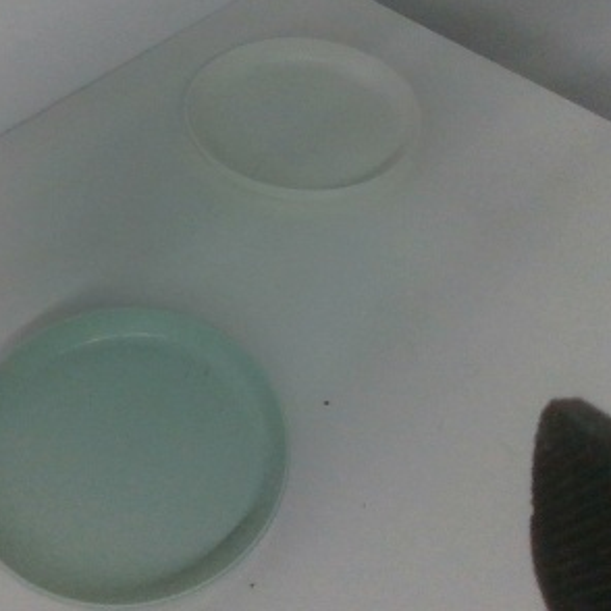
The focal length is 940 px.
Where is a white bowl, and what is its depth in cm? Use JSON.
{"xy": [300, 111], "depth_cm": 77.3}
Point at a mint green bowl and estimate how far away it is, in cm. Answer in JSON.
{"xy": [121, 452], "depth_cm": 57.1}
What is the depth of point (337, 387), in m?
0.596
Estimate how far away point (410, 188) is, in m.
0.714
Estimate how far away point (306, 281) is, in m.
0.657
